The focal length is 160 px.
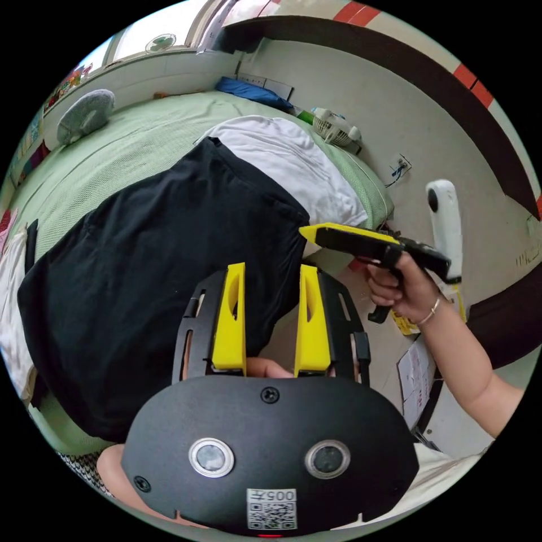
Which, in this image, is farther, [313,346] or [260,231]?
[260,231]

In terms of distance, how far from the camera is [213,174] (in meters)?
0.314

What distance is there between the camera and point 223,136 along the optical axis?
0.321 meters

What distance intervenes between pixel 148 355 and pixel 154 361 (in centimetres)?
1.3

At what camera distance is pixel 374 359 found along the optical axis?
3.517 feet

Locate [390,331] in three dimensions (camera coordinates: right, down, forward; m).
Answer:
(1.142, 0.546, 1.240)

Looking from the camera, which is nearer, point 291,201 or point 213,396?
point 213,396

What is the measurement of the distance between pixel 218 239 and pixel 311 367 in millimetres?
283

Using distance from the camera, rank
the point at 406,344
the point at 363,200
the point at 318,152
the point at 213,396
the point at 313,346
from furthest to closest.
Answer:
1. the point at 406,344
2. the point at 363,200
3. the point at 318,152
4. the point at 313,346
5. the point at 213,396

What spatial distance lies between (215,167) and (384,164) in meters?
1.237

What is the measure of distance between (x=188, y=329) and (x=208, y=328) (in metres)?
0.011

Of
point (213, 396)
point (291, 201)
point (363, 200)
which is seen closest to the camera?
point (213, 396)

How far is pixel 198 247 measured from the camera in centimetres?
27.8

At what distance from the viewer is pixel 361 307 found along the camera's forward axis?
3.961 feet

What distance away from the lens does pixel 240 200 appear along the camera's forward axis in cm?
29.6

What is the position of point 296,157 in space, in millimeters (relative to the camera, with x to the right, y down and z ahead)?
(59, -309, 347)

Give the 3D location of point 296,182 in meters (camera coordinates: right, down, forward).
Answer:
(0.051, -0.209, 0.322)

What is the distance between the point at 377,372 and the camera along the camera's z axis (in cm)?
103.7

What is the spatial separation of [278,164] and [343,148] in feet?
2.947

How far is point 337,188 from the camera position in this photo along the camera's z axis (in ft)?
1.360

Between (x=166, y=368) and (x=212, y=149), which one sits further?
(x=212, y=149)

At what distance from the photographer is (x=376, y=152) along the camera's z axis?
0.822m

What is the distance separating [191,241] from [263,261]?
0.481 feet
